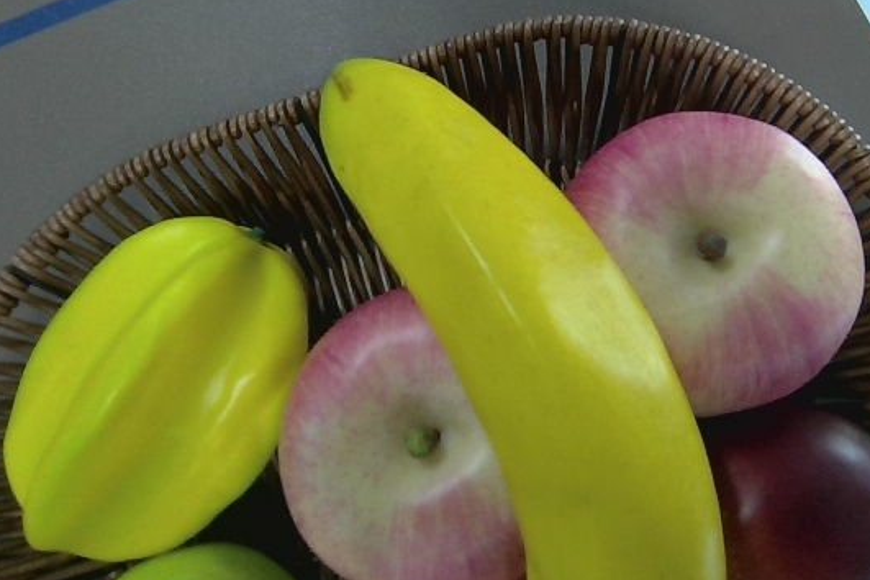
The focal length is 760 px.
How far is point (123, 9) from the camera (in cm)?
30.3
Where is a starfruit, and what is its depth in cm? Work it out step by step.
Position in the image: (153, 384)
Edge pixels: (100, 560), (210, 219)
Size in pixels = √((210 - 100)² + (560 - 219)²) = 358 px
True size ≈ 9.8 cm
Distance = focal length × true size / size in pixels = 760 × 9.8 / 358 = 20.8 cm
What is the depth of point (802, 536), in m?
0.177
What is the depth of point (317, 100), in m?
0.239
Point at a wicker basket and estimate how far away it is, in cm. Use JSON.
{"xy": [647, 74], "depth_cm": 24.7}
